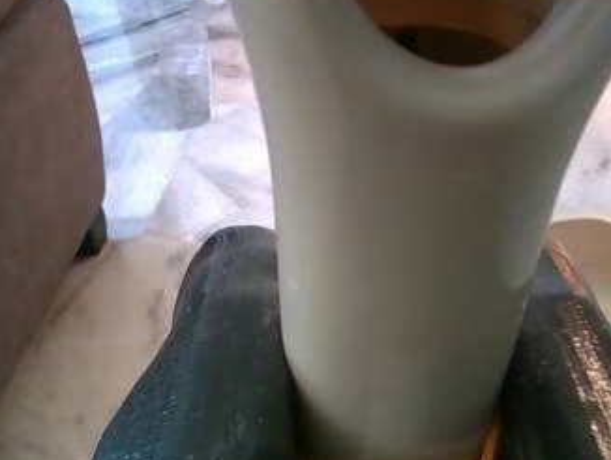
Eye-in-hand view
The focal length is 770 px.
Which object has the greater depth, the spot at pixel <475, 166> or the spot at pixel <145, 254>? Answer: the spot at pixel <145, 254>
Estimate the distance from the camera to the spot at pixel <19, 21>. Use metres. Answer: 0.99 m
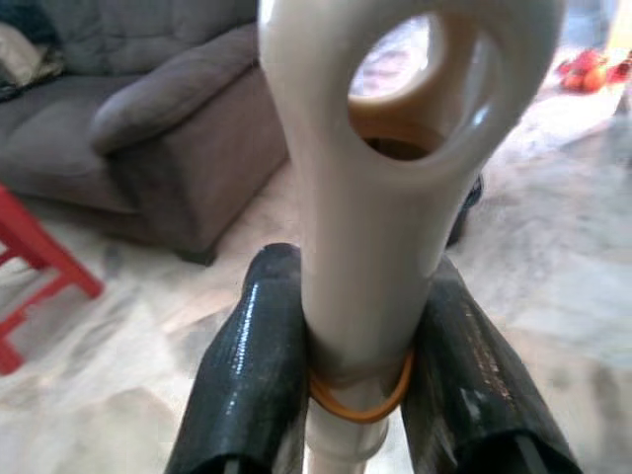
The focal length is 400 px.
Which object has the greater depth, the cream broom handle near <385, 197> or the spot at pixel <120, 411>? Answer: the spot at pixel <120, 411>
Estimate the distance from the camera to the spot at pixel <511, 225>. Use metres. Answer: 1.14 m
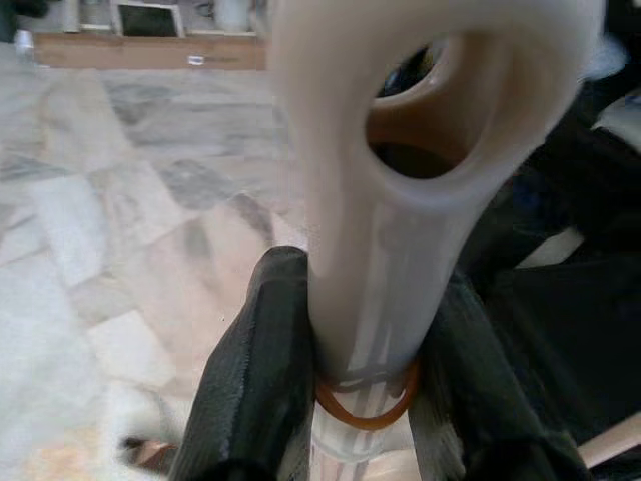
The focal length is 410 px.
Which object has the greater depth, the spot at pixel <150, 175> or the spot at pixel <25, 275>? Answer: the spot at pixel <150, 175>
Estimate the distance from the camera to the spot at pixel <66, 374>. Use metres. Answer: 0.78 m
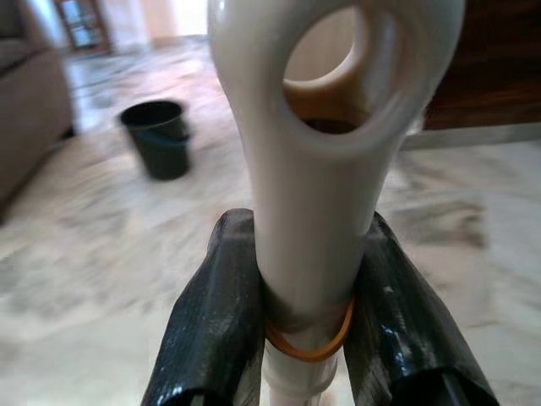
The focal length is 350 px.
Which object has the greater depth, the broom handle near <325, 169> or the spot at pixel <474, 314>? Answer: the spot at pixel <474, 314>
Estimate the distance from the camera to the spot at pixel <259, 257>. Use metres. Answer: 0.07 m
